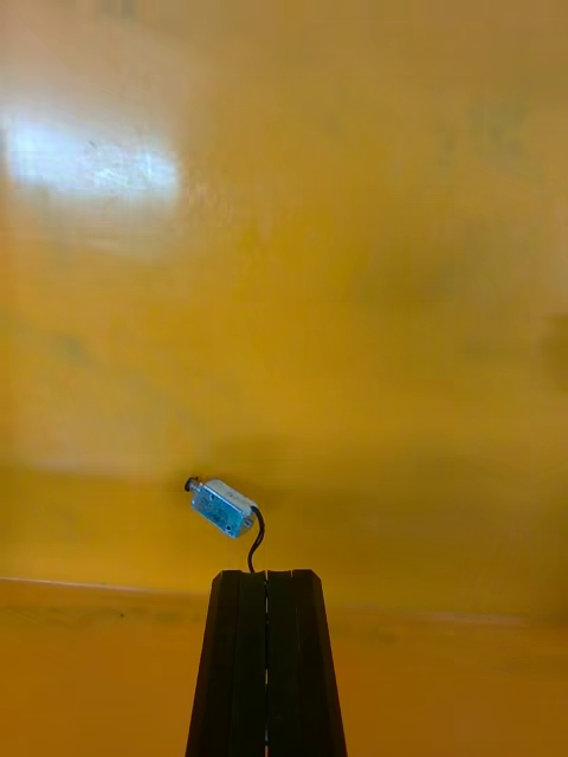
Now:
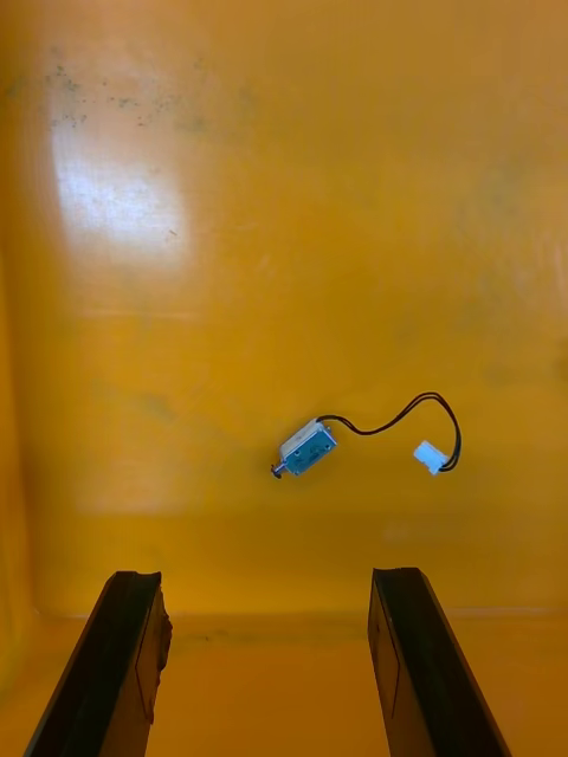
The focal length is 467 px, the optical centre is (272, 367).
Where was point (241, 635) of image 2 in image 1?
[158, 616]
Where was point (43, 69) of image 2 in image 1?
out of view
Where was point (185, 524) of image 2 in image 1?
[101, 487]
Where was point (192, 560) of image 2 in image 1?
[108, 527]
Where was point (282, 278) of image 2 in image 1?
[221, 210]
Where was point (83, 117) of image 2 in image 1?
out of view
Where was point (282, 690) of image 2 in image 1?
[187, 682]
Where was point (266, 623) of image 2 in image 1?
[188, 606]
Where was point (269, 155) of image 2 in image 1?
[211, 55]
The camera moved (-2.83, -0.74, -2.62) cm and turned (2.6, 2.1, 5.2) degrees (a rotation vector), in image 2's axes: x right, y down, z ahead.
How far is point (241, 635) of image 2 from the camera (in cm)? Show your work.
Same point in image 1: (158, 616)
Lens distortion: small
With the camera's turn undone = (158, 616) rotated by (-2.6, -2.1, -5.2) degrees = (161, 657)
Parallax in x = 161 - 241 = -80 px
Pixels from centre = 161 - 272 = -111 px
Depth = (focal length · move right - pixels from centre · move ahead) / parallax = (467 · (-2.83) - (-111) · (-2.62)) / (-80) = (-1321.61 - 290.82) / (-80) = -1612.43 / (-80) = 20.2 cm
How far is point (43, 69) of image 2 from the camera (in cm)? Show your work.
Same point in image 1: out of view, so can't triangulate
Estimated depth ≈ 14.7 cm
